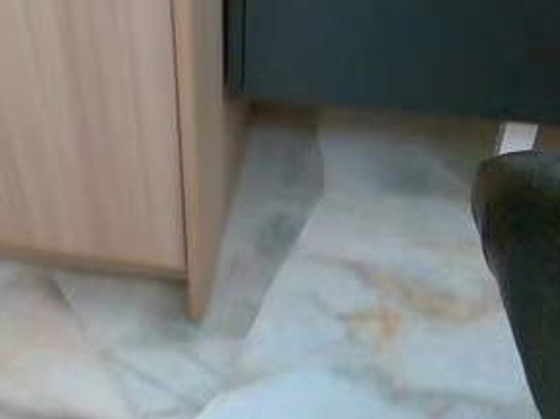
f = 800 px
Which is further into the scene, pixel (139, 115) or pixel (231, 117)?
pixel (231, 117)
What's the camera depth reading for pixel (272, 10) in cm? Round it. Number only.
85
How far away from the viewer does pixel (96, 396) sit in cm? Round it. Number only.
90
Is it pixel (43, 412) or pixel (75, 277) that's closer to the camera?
pixel (43, 412)
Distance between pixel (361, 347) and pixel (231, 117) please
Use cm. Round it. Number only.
32
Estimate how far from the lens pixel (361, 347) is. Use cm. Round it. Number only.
97
